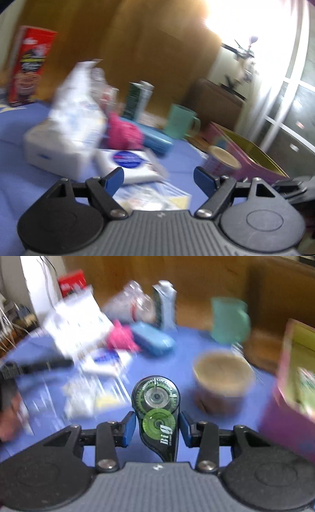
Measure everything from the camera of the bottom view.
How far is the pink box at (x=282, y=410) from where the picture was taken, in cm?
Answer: The camera is 17.5 centimeters from the pink box at (x=282, y=410).
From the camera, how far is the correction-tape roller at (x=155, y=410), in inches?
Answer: It's roughly 5.0 inches from the lens.
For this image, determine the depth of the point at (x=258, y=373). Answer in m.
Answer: About 0.285 meters from the camera.
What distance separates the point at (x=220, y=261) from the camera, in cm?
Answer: Estimated at 33.5 centimeters.
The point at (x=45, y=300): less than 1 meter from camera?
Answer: yes
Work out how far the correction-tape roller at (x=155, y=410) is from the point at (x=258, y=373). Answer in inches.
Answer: Roughly 10.1 inches in a straight line.
